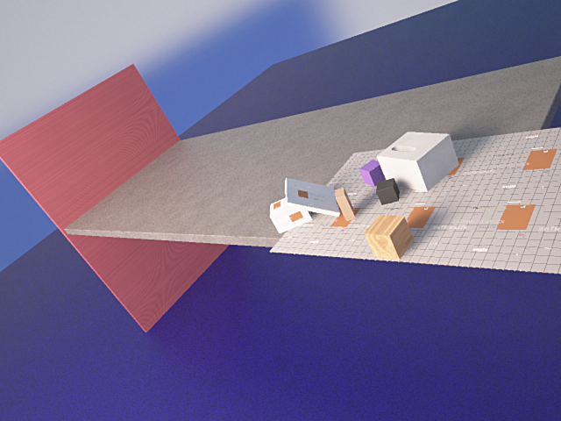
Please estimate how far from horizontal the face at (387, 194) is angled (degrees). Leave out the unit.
89
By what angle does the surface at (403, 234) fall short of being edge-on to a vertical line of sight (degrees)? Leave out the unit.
0
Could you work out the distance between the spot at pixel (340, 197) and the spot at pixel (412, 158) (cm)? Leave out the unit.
16
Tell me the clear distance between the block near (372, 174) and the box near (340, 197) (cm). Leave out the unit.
8
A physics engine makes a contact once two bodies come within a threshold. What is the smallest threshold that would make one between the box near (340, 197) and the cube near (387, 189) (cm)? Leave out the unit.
6
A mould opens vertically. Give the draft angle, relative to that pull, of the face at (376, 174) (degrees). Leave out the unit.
0
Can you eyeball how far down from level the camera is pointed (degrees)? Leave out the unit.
25
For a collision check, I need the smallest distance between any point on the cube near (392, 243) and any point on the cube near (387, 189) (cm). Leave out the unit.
12
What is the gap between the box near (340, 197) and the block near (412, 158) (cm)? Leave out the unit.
10
